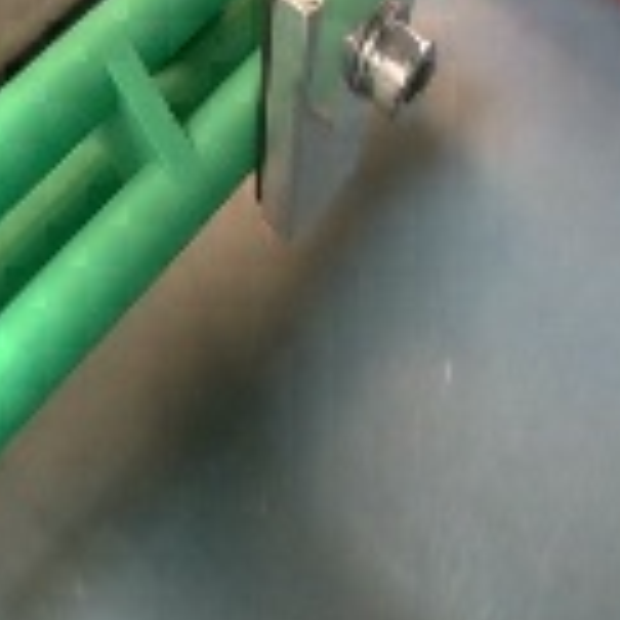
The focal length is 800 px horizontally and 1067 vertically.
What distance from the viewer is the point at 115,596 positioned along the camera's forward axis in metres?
0.142

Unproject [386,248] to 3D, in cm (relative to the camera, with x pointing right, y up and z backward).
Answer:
(1.6, 1.0, -18.0)

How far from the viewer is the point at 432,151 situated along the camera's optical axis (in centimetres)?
19.3

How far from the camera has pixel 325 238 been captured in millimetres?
180

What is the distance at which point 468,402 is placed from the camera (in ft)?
0.540

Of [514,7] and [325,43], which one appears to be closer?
[325,43]

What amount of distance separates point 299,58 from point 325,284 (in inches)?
2.39

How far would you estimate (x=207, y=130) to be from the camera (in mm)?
136

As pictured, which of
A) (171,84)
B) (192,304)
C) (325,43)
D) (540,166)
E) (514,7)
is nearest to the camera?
(325,43)

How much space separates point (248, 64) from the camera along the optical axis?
0.143 metres

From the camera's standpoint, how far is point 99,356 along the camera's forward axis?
0.163 m

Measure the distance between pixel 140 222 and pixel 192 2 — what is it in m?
0.031

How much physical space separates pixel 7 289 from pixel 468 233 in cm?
10.1

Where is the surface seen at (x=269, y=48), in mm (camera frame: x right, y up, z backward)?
(-6, 31, -124)

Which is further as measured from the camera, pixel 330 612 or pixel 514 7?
pixel 514 7

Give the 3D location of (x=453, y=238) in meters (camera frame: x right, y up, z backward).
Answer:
(0.031, 0.012, -0.182)

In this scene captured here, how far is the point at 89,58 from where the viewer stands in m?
0.126

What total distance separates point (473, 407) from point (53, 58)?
9.4 cm

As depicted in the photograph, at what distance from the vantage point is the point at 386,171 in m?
0.189

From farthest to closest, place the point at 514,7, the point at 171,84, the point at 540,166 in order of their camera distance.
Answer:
the point at 514,7 > the point at 540,166 > the point at 171,84

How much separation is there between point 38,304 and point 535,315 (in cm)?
10.4

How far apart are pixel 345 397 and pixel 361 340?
0.035ft

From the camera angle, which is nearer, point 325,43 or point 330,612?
point 325,43
